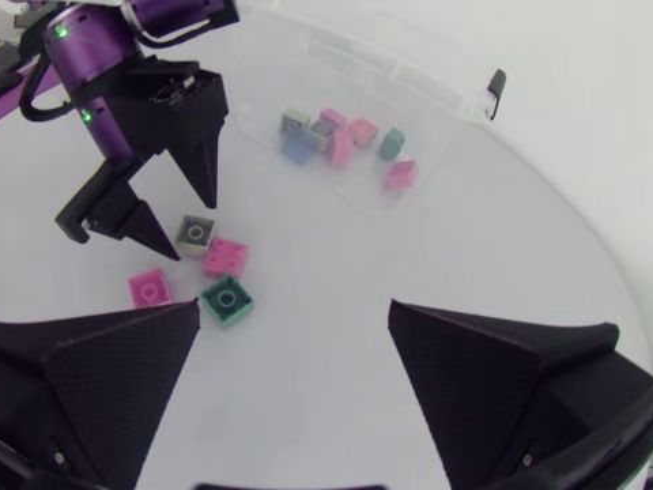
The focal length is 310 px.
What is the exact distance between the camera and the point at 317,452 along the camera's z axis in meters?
0.198

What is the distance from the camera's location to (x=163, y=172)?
0.310 metres

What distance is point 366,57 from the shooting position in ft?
0.640

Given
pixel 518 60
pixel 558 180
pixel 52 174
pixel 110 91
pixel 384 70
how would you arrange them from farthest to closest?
pixel 558 180, pixel 518 60, pixel 52 174, pixel 384 70, pixel 110 91

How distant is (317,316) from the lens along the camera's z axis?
0.262 m

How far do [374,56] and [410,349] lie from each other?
0.640 ft

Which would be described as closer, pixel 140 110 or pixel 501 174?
pixel 140 110

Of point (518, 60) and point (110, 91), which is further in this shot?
point (518, 60)

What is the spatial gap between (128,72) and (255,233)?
0.626 feet

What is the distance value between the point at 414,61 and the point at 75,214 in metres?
0.383

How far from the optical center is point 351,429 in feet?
0.701

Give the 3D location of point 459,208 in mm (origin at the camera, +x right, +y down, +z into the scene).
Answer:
(176, -45, 381)

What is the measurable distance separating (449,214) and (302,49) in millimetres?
261

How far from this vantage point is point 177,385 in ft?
0.660

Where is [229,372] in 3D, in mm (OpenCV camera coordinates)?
(-73, 100, 218)

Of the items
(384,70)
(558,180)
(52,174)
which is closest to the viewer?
(384,70)

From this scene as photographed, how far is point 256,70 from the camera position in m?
0.278

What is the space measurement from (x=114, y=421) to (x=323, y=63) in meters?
0.260

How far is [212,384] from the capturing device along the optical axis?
0.210 metres

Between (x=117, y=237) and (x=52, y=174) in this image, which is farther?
(x=52, y=174)

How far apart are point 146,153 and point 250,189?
16.5 cm

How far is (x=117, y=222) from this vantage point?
0.529 ft

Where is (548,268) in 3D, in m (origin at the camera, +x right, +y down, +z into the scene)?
(0.326, 0.039, 0.366)
